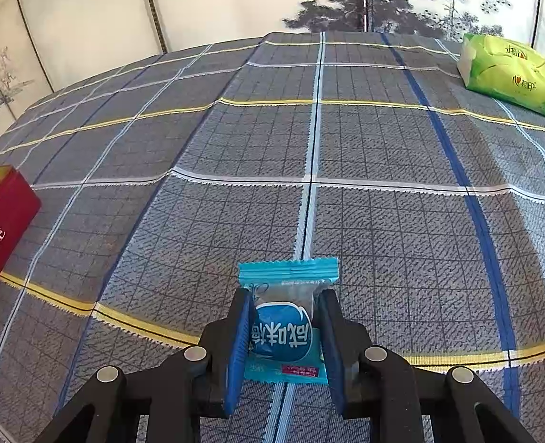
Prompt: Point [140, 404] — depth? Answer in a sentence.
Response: It's 0.063 m away.

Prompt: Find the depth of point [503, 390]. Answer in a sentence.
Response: Point [503, 390] sits about 0.083 m away.

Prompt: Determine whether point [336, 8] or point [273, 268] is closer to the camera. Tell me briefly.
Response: point [273, 268]

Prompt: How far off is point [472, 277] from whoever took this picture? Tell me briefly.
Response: Somewhere near 0.122 m.

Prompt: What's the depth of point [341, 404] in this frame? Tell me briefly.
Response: 0.064 m or so.

